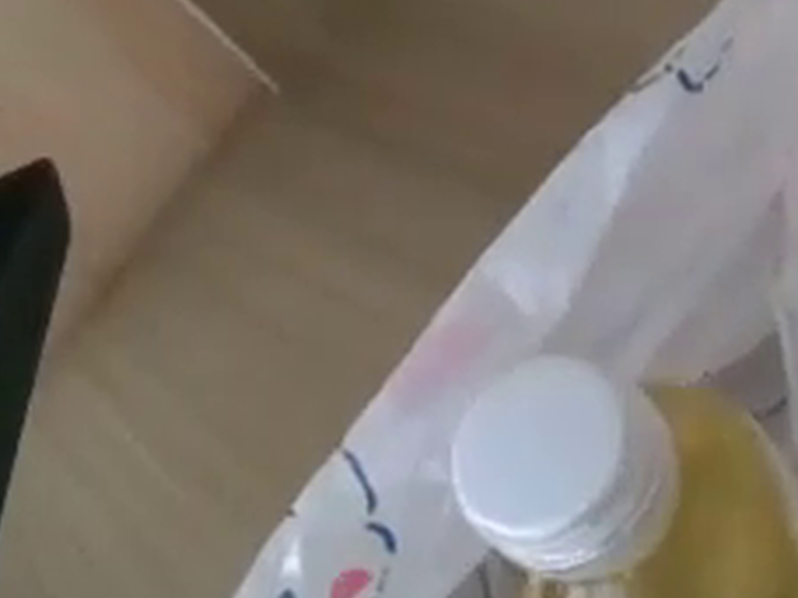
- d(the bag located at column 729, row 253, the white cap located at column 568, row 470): 10 centimeters
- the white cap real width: 4 centimeters
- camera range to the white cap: 20 centimeters
